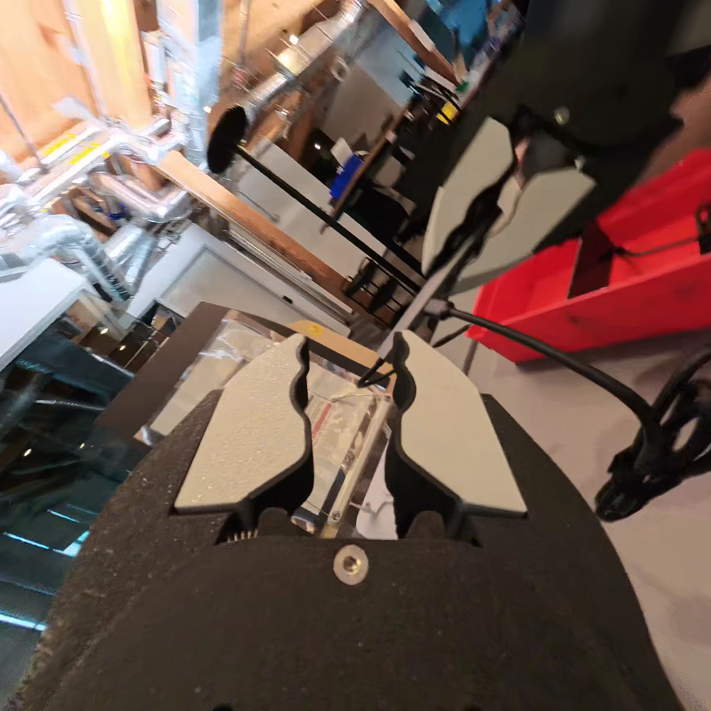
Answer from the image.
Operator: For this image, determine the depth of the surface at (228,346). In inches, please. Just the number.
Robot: 19.7
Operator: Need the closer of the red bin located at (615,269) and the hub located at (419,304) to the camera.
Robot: hub
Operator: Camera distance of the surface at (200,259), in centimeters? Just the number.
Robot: 401.1
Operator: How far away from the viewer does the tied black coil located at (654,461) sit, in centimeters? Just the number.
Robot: 13.9
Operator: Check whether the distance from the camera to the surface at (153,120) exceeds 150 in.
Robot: nope
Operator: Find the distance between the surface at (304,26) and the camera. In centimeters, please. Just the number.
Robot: 467.4
